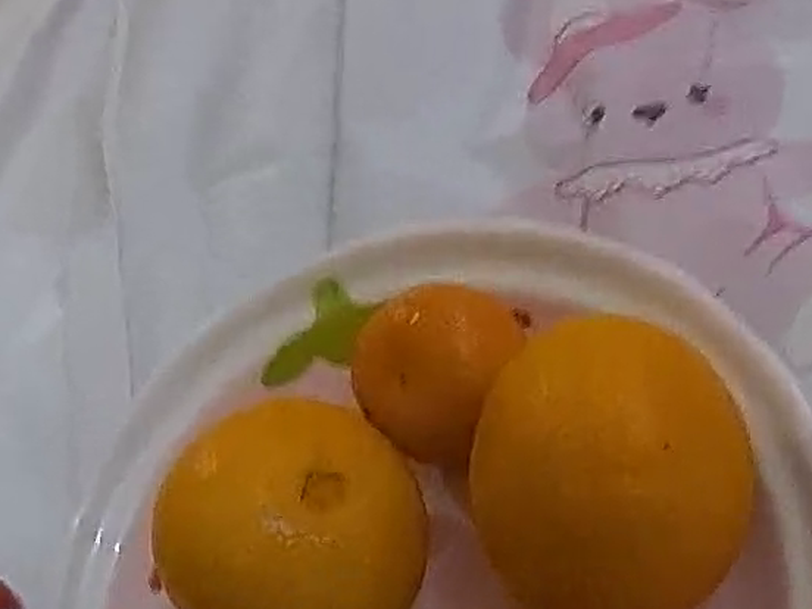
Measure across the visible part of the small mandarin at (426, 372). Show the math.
Actual size: about 3.9 cm
Edges: (393, 443), (466, 287)
Size in the image = sqrt((466 - 393)^2 + (443 - 287)^2) = 172 px
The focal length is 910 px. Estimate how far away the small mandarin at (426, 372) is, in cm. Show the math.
Depth = focal length * actual size / size in the image = 910 * 3.9 / 172 = 20.6 cm
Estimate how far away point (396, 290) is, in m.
0.233
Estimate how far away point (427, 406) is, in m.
0.202
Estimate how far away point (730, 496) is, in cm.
16.0
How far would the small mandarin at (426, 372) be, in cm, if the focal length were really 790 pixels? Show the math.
Depth = focal length * actual size / size in the image = 790 * 3.9 / 172 = 17.9 cm
